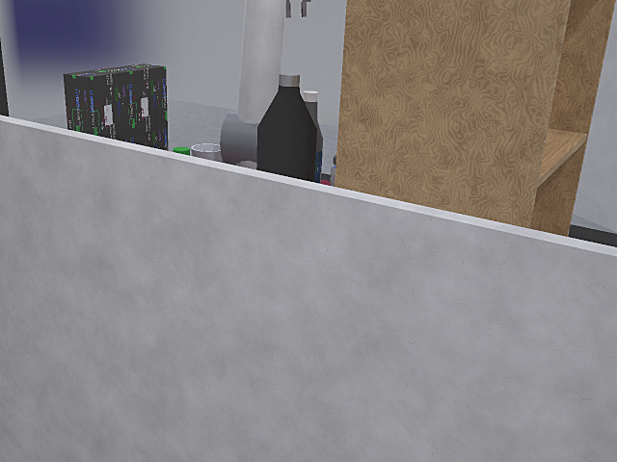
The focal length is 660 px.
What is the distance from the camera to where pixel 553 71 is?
68.3cm

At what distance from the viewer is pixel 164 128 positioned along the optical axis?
135.8 cm

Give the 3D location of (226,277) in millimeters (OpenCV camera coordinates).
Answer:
(-86, 49, 685)

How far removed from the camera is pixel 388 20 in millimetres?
759

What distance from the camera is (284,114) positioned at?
93.6 centimetres

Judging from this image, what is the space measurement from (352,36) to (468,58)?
145mm

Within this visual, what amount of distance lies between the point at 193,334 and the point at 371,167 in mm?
298

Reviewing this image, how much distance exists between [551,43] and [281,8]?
758 mm

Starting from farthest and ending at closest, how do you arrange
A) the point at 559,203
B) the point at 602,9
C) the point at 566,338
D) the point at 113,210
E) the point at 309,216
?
the point at 559,203
the point at 602,9
the point at 113,210
the point at 309,216
the point at 566,338

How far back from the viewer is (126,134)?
4.129ft

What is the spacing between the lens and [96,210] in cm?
75.8

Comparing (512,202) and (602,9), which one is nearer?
(512,202)

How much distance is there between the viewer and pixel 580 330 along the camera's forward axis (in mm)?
510

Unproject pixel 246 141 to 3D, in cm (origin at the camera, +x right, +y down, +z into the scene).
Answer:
(-12.6, -18.3, 133.8)

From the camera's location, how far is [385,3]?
0.755 meters

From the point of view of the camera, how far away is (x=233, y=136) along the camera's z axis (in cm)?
134.2

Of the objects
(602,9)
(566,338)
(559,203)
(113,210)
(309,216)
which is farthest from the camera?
(559,203)

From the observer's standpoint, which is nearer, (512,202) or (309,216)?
(309,216)

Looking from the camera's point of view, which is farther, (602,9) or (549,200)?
(549,200)

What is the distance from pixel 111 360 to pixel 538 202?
0.686m

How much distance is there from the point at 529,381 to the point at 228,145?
924mm

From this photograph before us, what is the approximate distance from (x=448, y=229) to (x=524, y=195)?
0.233 meters

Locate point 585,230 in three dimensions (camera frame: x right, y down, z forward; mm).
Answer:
(553, -1, 1316)
